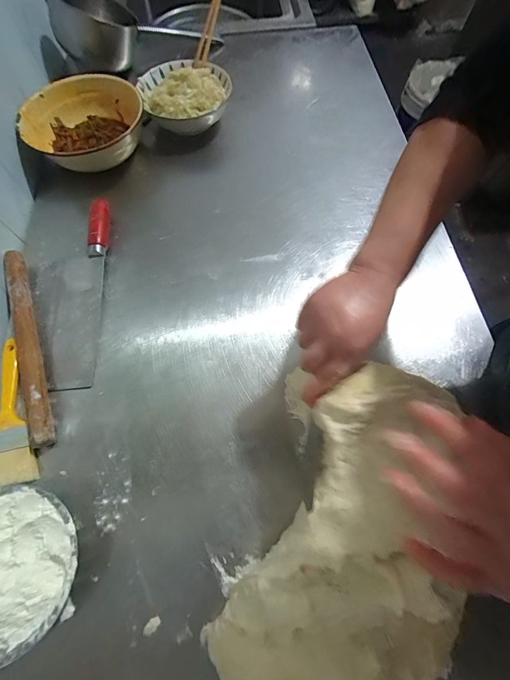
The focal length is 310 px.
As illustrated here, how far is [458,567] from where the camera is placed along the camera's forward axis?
0.543 ft

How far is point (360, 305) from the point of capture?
268 mm

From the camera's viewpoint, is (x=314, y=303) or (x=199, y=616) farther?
(x=199, y=616)

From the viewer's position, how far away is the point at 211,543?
35.0cm

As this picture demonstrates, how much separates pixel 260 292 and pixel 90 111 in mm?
519

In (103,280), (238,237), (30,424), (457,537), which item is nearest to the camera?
(457,537)

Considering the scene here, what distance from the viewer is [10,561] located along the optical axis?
317 mm

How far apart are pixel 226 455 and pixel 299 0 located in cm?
107.2

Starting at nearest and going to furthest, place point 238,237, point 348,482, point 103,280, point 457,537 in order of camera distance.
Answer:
1. point 457,537
2. point 348,482
3. point 103,280
4. point 238,237

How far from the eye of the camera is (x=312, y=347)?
276 mm

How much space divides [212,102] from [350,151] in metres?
0.279

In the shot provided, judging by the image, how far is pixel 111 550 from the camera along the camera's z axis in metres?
0.348

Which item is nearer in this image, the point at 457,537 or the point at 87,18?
the point at 457,537

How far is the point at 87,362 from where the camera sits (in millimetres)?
424

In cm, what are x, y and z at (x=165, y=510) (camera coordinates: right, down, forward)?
(-10.6, 20.1, 36.0)

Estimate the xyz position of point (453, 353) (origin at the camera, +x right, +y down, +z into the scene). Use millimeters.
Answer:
(274, 19, 422)

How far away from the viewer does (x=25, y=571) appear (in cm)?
31.3

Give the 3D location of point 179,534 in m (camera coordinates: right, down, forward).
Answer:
(-0.088, 0.224, 0.352)

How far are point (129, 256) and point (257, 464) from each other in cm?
37.5

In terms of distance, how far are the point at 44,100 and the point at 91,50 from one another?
206 mm

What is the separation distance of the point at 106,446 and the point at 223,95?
25.75 inches

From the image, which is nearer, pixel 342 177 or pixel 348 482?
pixel 348 482

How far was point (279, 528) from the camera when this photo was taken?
1.157 ft
